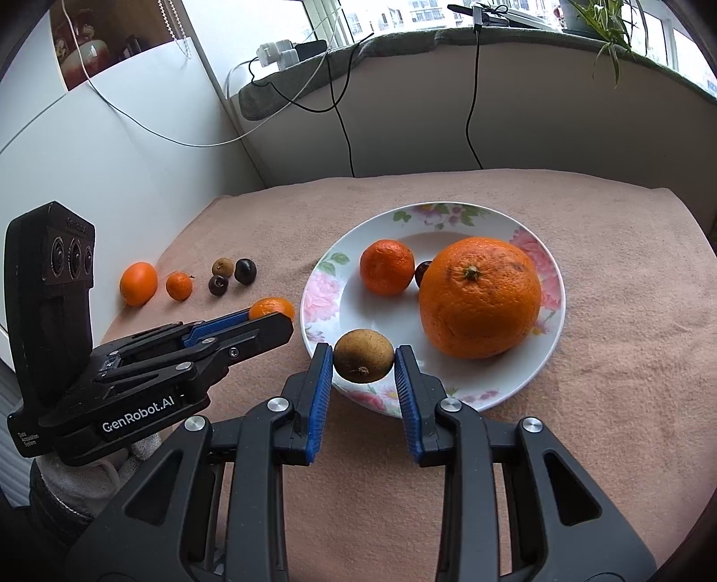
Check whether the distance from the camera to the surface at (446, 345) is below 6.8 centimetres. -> no
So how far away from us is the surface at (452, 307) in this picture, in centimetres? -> 13.0 centimetres
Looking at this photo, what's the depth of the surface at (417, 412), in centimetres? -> 7.7 centimetres
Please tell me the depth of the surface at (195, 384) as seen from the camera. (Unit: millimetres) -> 84 millimetres
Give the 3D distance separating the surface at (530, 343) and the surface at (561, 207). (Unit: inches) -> 7.2 inches
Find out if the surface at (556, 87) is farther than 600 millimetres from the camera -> no
